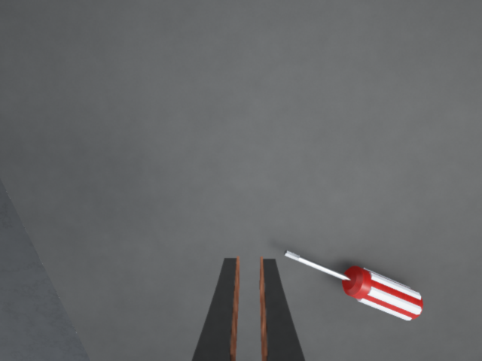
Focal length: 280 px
Up or down, in the image from the gripper's camera, to point the fingers at the screwdriver?
A: up
B: down
B
Please report the up or down distance, in the wrist camera image, between the gripper's pointing line and the surface at (346,62).
A: down by 3.1 in
B: up by 3.1 in
B
In the wrist cam view, is the surface at (181,343) up or down from where the gripper points, and by how much?
A: down by 5.8 in
B: up by 5.8 in
A
Estimate the left/right move needed to align the gripper with the screwdriver.
A: left by 3.3 in
B: right by 3.3 in
B
remaining TCP advance to the surface at (346,62)?
A: 4.8 in
B: 2.8 in
C: 1.6 in
B
